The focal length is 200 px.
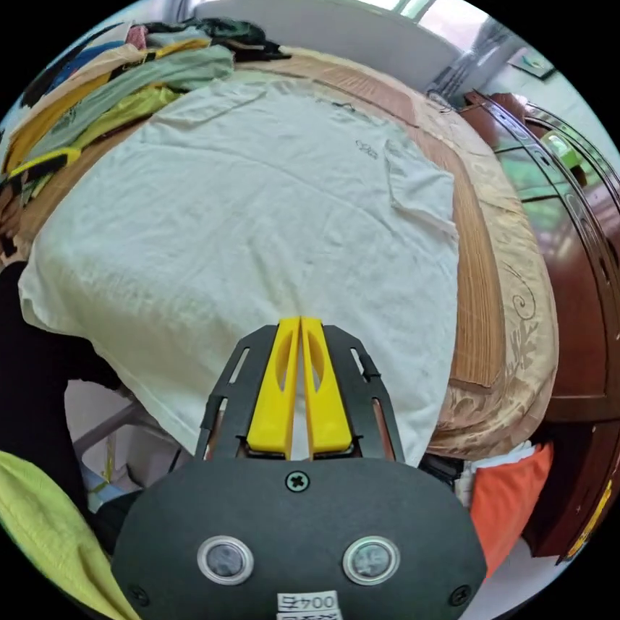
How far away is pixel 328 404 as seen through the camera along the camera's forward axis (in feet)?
0.22

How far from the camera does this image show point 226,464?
0.04 m

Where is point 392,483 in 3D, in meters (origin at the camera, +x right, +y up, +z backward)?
(0.024, -0.047, -0.040)

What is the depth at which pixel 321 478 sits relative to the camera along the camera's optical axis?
42 mm

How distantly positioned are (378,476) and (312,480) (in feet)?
0.06

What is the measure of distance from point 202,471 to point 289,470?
25mm

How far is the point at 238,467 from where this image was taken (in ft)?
0.14

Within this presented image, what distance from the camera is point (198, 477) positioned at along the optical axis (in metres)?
0.04

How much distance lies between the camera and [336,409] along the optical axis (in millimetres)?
67

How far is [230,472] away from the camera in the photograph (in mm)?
41

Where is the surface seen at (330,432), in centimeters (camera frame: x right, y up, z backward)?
(0.7, -4.0, -5.9)

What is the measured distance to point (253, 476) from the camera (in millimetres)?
41

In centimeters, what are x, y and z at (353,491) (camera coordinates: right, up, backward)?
(1.2, -4.7, -3.9)

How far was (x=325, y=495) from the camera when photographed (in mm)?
38
